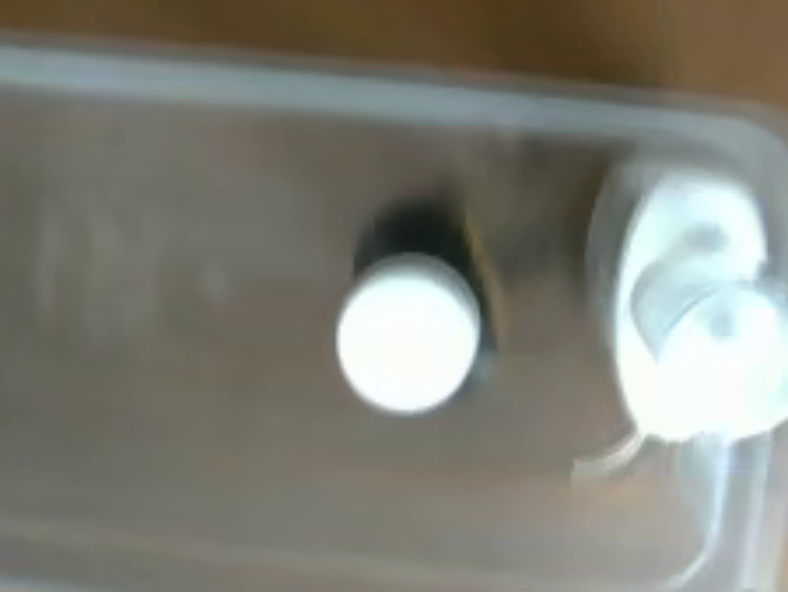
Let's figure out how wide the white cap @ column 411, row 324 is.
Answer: approximately 0.031 metres
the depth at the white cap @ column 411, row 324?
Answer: approximately 0.243 metres
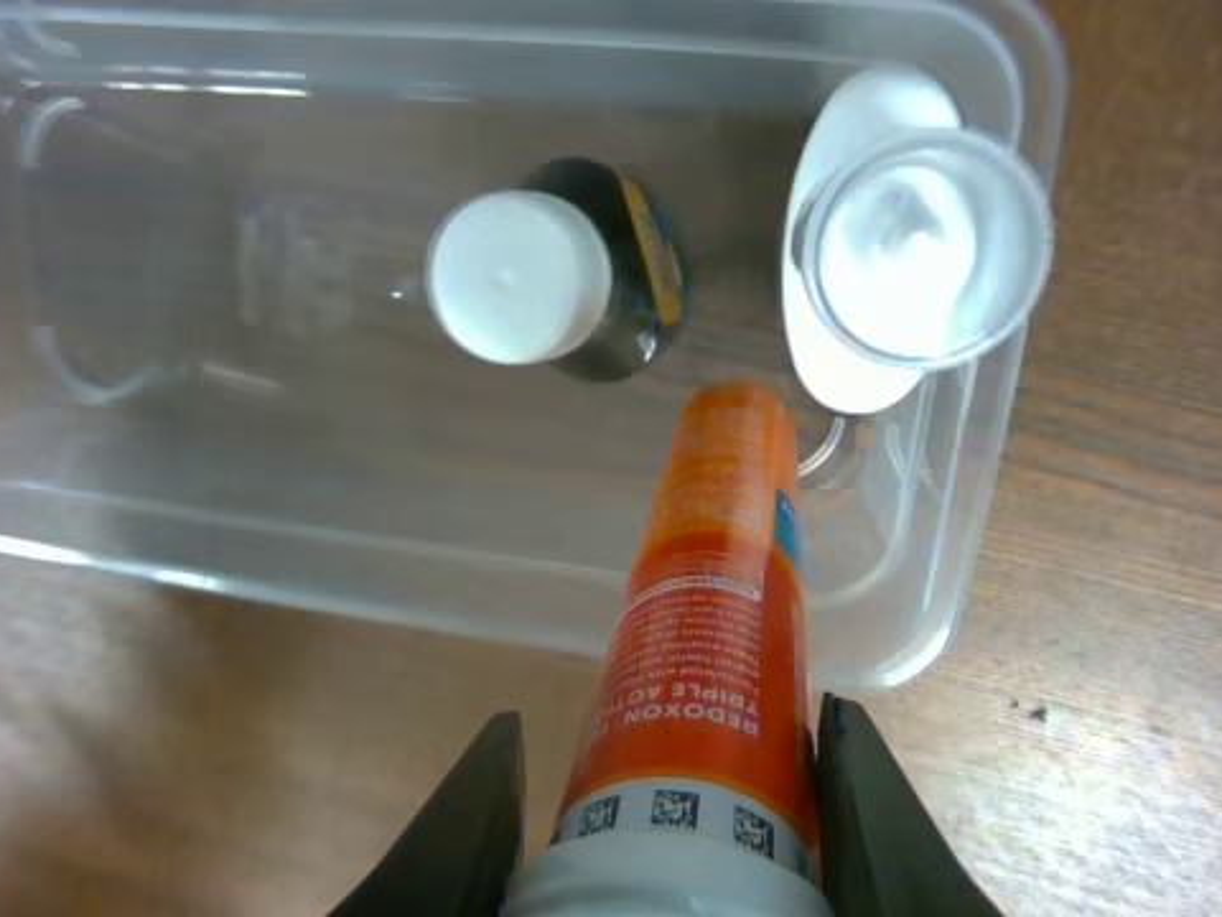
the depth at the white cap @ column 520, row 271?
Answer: approximately 0.143 metres
